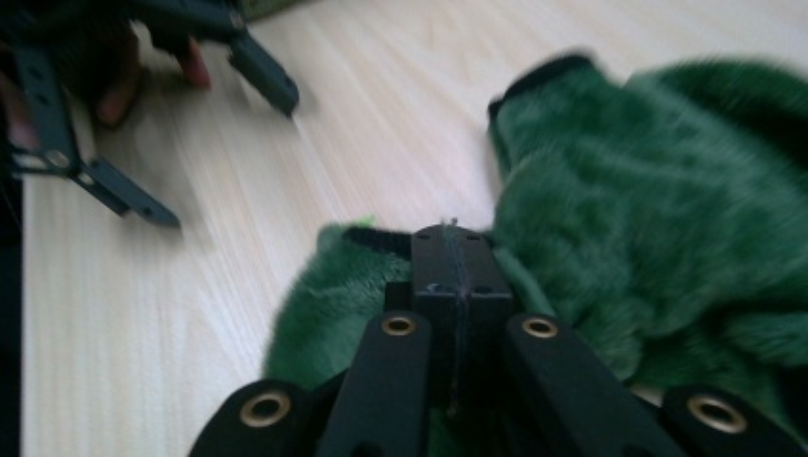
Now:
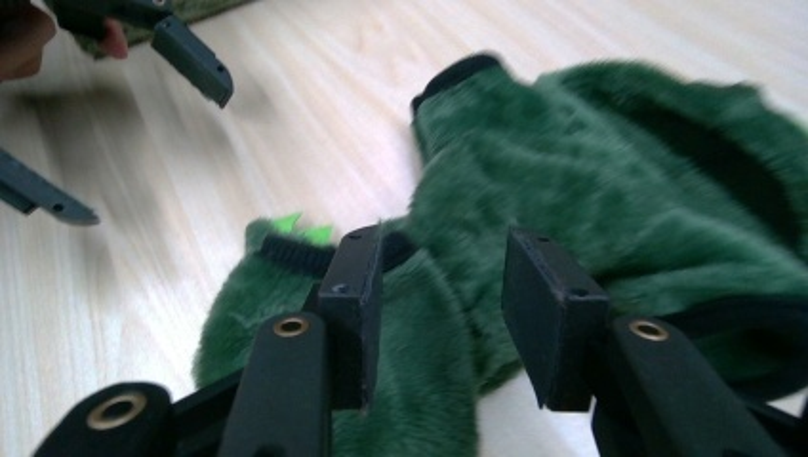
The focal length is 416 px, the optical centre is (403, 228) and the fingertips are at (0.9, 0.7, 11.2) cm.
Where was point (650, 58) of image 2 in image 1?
[773, 55]
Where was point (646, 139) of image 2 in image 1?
[764, 149]
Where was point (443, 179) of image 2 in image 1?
[534, 183]
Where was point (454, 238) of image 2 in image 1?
[549, 247]
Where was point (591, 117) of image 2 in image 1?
[702, 122]
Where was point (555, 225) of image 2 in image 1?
[679, 242]
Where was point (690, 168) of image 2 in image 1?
out of view
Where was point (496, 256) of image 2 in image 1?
[600, 270]
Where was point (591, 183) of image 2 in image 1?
[720, 199]
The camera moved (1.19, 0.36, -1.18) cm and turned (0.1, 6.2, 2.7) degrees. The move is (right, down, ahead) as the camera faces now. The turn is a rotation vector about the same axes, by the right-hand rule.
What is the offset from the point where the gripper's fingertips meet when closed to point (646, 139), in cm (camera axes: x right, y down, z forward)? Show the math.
In image 1: (764, 149)
Lens distortion: small
Corrected for the turn = (764, 149) rotated by (-0.1, -6.2, -2.7) degrees = (688, 142)
Parallax in x = 688 - 646 = 42 px
Pixels from centre = 688 - 403 = 285 px
Depth = (focal length * move right - pixels from centre * move ahead) / parallax = (416 * 1.19 - 285 * (-1.18)) / 42 = (495.04 - (-336.3)) / 42 = 831.34 / 42 = 19.8 cm
Right of the camera = (x - centre x) * depth / focal length = (646 - 403) * 19.8 / 416 = 11.6 cm
Down from the camera = (y - centre y) * depth / focal length = (139 - 228) * 19.8 / 416 = -4.2 cm
Offset = (right, down, depth) - fingertips = (11.6, -4.2, 19.8) - (0.9, 0.7, 11.2) = (10.7, -4.9, 8.6) cm
Between the fingers? no
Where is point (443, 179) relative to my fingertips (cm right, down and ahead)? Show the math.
In image 1: (534, 183)
Lens distortion: small
Corrected for the turn = (534, 183) rotated by (-0.1, -6.2, -2.7) degrees = (484, 180)
Parallax in x = 484 - 443 = 41 px
Pixels from centre = 484 - 403 = 81 px
Depth = (focal length * move right - pixels from centre * move ahead) / parallax = (416 * 1.19 - 81 * (-1.18)) / 41 = (495.04 - (-95.58)) / 41 = 590.62 / 41 = 14.4 cm
Right of the camera = (x - centre x) * depth / focal length = (443 - 403) * 14.4 / 416 = 1.4 cm
Down from the camera = (y - centre y) * depth / focal length = (179 - 228) * 14.4 / 416 = -1.7 cm
Offset = (right, down, depth) - fingertips = (1.4, -1.7, 14.4) - (0.9, 0.7, 11.2) = (0.5, -2.4, 3.2) cm
Between the fingers? no
